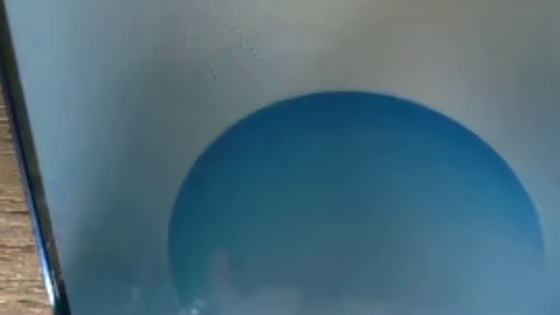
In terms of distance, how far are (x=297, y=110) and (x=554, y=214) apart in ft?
0.10

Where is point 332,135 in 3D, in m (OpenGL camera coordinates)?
(0.006, 0.002, -0.074)

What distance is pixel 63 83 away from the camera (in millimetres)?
79

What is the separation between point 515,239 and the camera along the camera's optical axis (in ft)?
0.25

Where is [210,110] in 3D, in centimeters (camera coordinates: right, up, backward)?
(-0.7, 0.5, -7.6)

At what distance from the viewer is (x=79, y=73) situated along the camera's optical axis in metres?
0.08

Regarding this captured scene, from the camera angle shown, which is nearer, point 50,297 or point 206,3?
point 206,3

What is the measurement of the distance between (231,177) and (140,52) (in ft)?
0.05

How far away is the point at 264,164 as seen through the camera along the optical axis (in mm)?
77

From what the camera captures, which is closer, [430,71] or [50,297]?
[430,71]

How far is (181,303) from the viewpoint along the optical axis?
0.09 m

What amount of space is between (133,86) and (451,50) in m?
0.03

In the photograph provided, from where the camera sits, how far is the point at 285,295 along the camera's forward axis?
83 mm

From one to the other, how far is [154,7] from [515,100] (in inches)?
1.53

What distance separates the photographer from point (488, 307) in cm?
7.9

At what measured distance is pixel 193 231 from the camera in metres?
0.08

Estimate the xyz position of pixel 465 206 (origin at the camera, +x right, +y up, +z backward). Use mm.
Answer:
(21, -6, -74)

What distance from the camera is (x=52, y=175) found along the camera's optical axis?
3.29 inches
